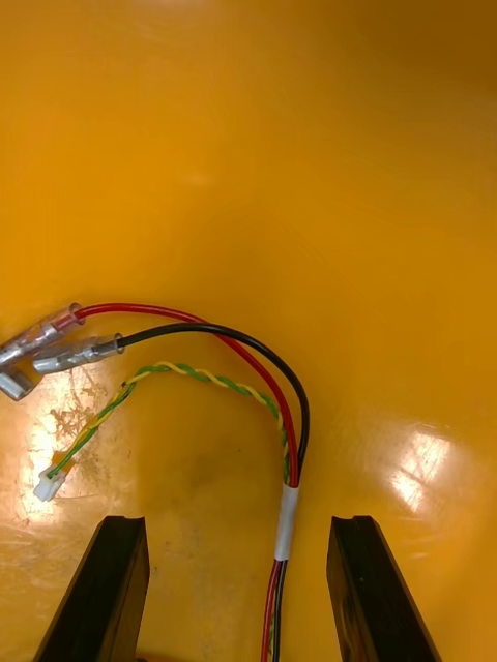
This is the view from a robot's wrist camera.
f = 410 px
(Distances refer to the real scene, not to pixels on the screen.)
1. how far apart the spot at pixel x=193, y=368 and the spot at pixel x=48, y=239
approx. 45 mm
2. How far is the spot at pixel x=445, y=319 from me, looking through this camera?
approx. 101 mm
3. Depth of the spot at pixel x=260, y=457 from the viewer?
approx. 110 mm
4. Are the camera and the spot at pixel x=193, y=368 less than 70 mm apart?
nope
